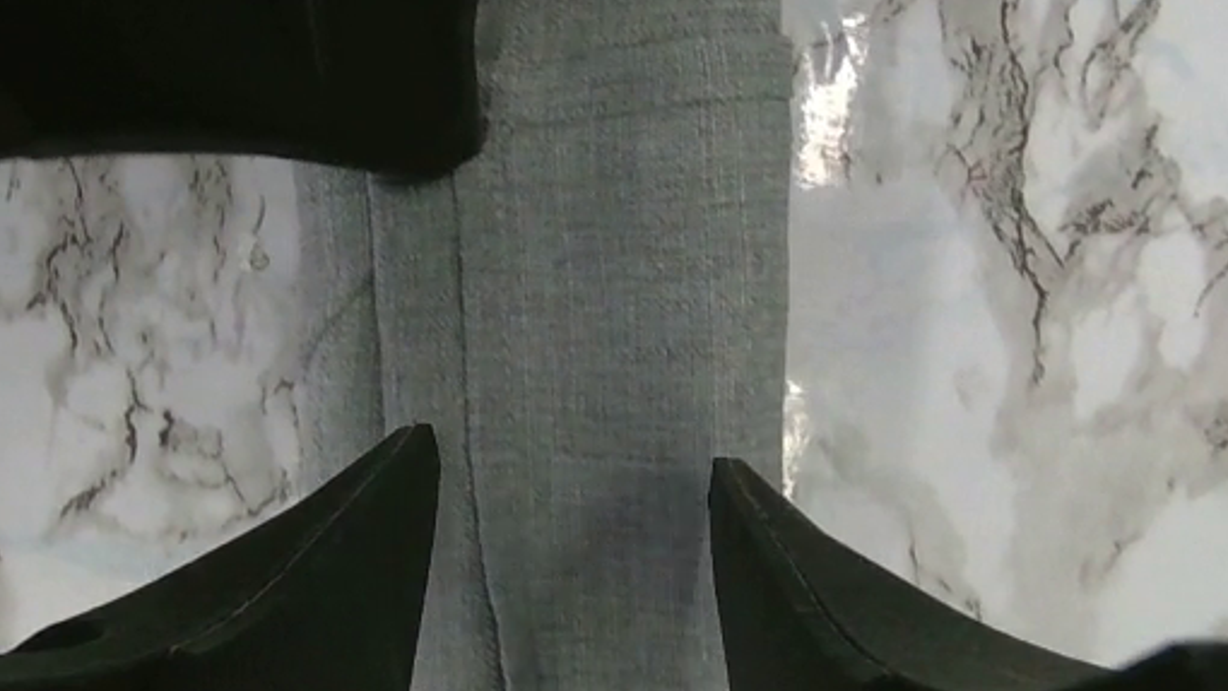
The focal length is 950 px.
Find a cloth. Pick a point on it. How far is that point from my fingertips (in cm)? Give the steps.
Where the fingertips would meet: pixel (563, 482), depth ≈ 14.9 cm
Cloth: pixel (574, 309), depth ≈ 17.9 cm
Ahead = object depth − fingertip depth = 17.9 − 14.9 = 3.0 cm
Right of the fingertips ≈ 0.1 cm
Down from the fingertips ≈ -2.9 cm
Distance = √(ahead² + right² + down²) = √(3.0² + 0.1² + (-2.9)²) = 4.2 cm
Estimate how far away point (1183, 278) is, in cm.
18.8
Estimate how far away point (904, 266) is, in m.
0.184
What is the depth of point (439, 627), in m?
0.184
